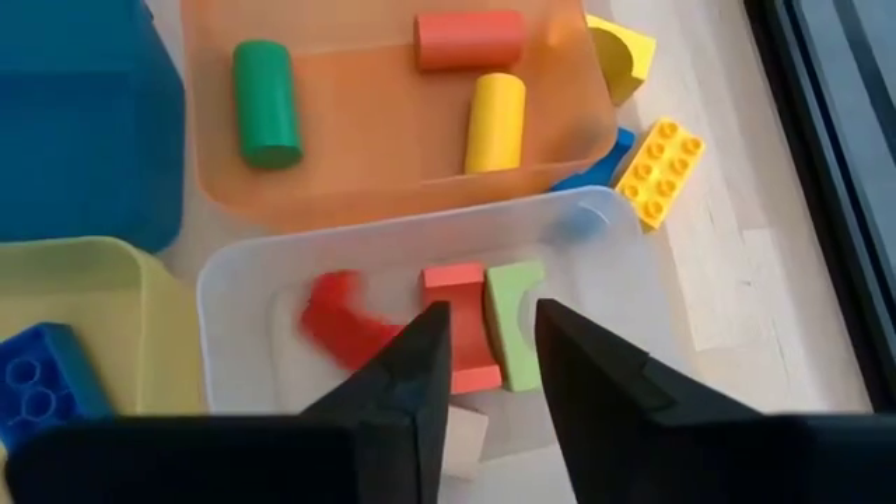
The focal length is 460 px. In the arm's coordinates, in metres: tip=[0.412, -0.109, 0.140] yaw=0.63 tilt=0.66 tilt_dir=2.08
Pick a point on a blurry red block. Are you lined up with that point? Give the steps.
Blurry red block: pixel (343, 322)
Going straight down, the gripper lands at: (440, 364)
Gap right in the image ~ -0.049 m
Gap up in the image ~ 0.019 m
Image right, in the arm's axes = (cos(yaw), sin(yaw)) = (cos(0.63), sin(0.63)) = (0.808, 0.589)
Image up, in the arm's axes = (-sin(yaw), cos(yaw)) = (-0.589, 0.808)
Move = gap right * image right + gap up * image up = -0.049 * (0.808, 0.589) + 0.019 * (-0.589, 0.808) = (-0.051, -0.014) m
New position = tip + move = (0.412, -0.109) + (-0.051, -0.014) = (0.361, -0.123) m
Distance to move = sqrt((-0.051)**2 + (-0.014)**2) = 0.053 m
Lined up (within 0.02 m)? 0.053 >= 0.02, so no
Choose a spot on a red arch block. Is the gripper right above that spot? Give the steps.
Red arch block: pixel (462, 329)
Going straight down, the gripper lands at: (440, 364)
Gap right in the image ~ 0.011 m
Gap up in the image ~ 0.017 m
Image right, in the arm's axes = (cos(yaw), sin(yaw)) = (cos(0.63), sin(0.63)) = (0.808, 0.589)
Image up, in the arm's axes = (-sin(yaw), cos(yaw)) = (-0.589, 0.808)
Move = gap right * image right + gap up * image up = 0.011 * (0.808, 0.589) + 0.017 * (-0.589, 0.808) = (-0.001, 0.020) m
New position = tip + move = (0.412, -0.109) + (-0.001, 0.020) = (0.411, -0.089) m
Distance to move = sqrt((-0.001)**2 + 0.020**2) = 0.02002 m
Lined up (within 0.02 m)? 0.02002 >= 0.02, so no
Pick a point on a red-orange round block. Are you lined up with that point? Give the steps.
Red-orange round block: pixel (469, 39)
Going straight down, the gripper lands at: (440, 364)
Gap right in the image ~ 0.012 m
Gap up in the image ~ 0.176 m
Image right, in the arm's axes = (cos(yaw), sin(yaw)) = (cos(0.63), sin(0.63)) = (0.808, 0.589)
Image up, in the arm's axes = (-sin(yaw), cos(yaw)) = (-0.589, 0.808)
Move = gap right * image right + gap up * image up = 0.012 * (0.808, 0.589) + 0.176 * (-0.589, 0.808) = (-0.094, 0.149) m
New position = tip + move = (0.412, -0.109) + (-0.094, 0.149) = (0.318, 0.040) m
Distance to move = sqrt((-0.094)**2 + 0.149**2) = 0.176 m
Lined up (within 0.02 m)? 0.176 >= 0.02, so no
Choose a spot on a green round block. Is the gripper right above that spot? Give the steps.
Green round block: pixel (266, 102)
Going straight down, the gripper lands at: (440, 364)
Gap right in the image ~ -0.093 m
Gap up in the image ~ 0.126 m
Image right, in the arm's axes = (cos(yaw), sin(yaw)) = (cos(0.63), sin(0.63)) = (0.808, 0.589)
Image up, in the arm's axes = (-sin(yaw), cos(yaw)) = (-0.589, 0.808)
Move = gap right * image right + gap up * image up = -0.093 * (0.808, 0.589) + 0.126 * (-0.589, 0.808) = (-0.149, 0.047) m
New position = tip + move = (0.412, -0.109) + (-0.149, 0.047) = (0.263, -0.062) m
Distance to move = sqrt((-0.149)**2 + 0.047**2) = 0.156 m
Lined up (within 0.02 m)? 0.156 >= 0.02, so no
